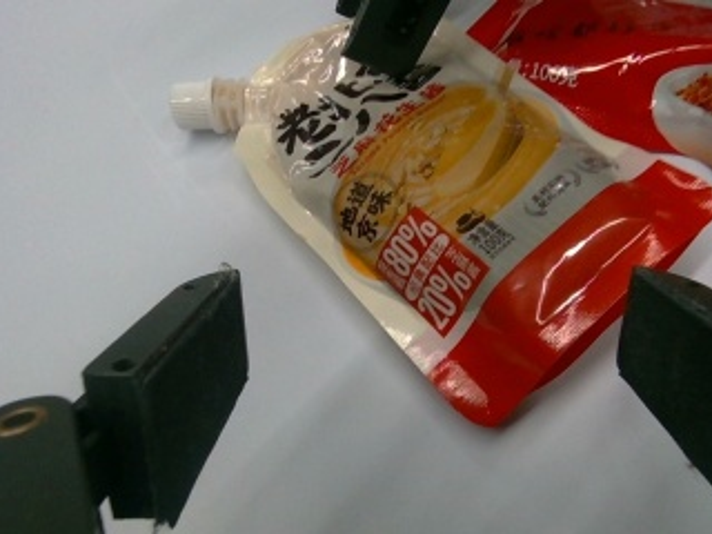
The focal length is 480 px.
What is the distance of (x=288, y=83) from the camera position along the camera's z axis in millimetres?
185

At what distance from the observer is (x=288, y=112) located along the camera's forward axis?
0.18 meters

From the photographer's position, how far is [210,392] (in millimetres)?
83

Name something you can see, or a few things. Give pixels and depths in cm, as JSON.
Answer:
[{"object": "pouch", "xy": [446, 167], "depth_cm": 13.5}]

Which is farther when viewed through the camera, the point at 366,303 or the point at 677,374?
the point at 366,303

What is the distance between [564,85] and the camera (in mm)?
153

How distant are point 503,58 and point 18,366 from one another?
18.7 centimetres

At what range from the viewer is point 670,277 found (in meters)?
0.08

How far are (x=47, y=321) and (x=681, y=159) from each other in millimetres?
213

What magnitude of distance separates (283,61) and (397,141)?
7.2 cm

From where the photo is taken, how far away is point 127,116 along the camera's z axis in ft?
0.68

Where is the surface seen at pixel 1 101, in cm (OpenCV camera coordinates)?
(-16.1, -7.5, 22.7)

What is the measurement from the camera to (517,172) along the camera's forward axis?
0.13 meters

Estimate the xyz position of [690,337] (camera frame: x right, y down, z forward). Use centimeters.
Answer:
(5.2, 1.1, 7.2)

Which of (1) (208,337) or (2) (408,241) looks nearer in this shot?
(1) (208,337)

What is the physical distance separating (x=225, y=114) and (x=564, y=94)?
0.12 meters

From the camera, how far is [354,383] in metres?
0.13

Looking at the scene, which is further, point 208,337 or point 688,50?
point 688,50
